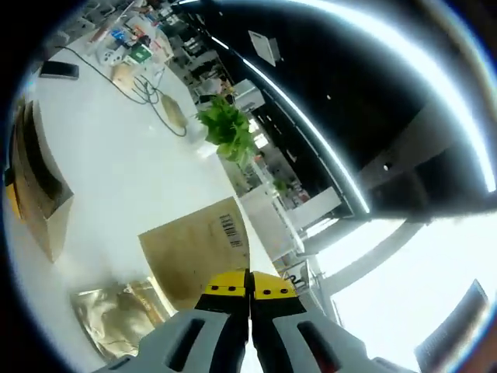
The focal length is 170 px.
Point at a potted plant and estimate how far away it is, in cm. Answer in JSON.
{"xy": [227, 128], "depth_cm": 69.2}
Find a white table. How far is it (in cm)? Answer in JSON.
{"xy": [124, 170], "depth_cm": 29.4}
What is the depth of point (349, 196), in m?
4.407
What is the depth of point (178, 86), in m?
1.128
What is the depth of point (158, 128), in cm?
53.3
